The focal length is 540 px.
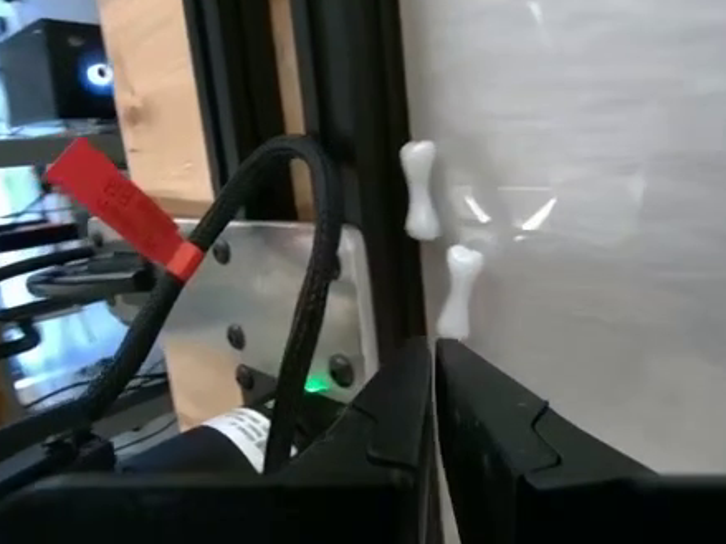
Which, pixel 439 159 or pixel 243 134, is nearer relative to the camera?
pixel 439 159

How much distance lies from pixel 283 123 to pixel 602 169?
0.352 feet

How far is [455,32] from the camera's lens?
12.5cm

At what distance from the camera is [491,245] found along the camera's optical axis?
0.132 metres

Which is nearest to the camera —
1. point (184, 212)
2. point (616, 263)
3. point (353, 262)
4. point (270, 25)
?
point (616, 263)

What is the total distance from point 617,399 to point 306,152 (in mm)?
95

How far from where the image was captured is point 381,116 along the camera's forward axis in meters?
0.135

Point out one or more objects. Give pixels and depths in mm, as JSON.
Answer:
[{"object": "red tag", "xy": [121, 214], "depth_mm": 144}, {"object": "black frame rail", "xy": [344, 131], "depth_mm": 136}]

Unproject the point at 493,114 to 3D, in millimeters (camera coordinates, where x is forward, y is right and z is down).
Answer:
(123, 31, -37)

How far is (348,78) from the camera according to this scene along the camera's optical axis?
13.2 cm

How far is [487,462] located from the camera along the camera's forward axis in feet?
0.228

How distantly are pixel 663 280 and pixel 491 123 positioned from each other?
0.168 ft

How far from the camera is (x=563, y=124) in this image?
4.42 inches

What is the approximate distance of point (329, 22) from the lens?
0.132 metres

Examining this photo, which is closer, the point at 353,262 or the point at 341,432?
the point at 341,432

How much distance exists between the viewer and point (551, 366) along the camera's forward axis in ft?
0.423

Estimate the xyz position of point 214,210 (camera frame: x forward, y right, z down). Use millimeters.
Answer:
(163, -45, -18)

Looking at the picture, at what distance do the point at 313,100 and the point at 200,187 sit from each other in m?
0.109
